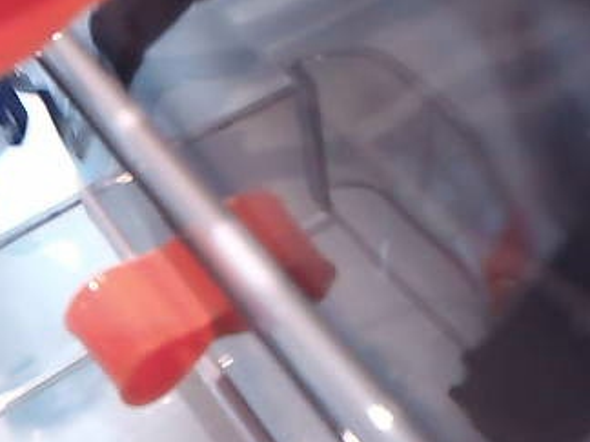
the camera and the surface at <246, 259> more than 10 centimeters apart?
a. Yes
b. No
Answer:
b
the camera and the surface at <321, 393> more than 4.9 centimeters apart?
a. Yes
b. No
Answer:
a
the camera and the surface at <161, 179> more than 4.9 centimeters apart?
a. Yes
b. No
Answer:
a
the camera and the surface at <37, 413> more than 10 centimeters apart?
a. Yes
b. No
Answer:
a
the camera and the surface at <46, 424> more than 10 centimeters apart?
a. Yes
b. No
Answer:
a
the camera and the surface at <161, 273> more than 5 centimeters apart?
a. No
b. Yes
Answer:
b
